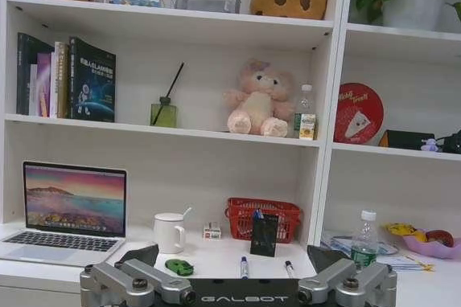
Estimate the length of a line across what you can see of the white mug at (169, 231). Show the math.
Physical span ≈ 10.8 cm
Opposite edges: (169, 213), (169, 253)
Span in pixels = 253 − 213 = 40 px
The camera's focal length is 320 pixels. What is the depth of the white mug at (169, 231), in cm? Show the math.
Distance from the camera = focal length × physical span / span in pixels = 320 × 10.8 / 40 = 86.4 cm
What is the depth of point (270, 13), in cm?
101.3
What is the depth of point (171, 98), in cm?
116.0
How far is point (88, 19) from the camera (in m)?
0.986
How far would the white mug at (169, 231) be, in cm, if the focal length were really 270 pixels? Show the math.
Distance from the camera = focal length × physical span / span in pixels = 270 × 10.8 / 40 = 72.9 cm
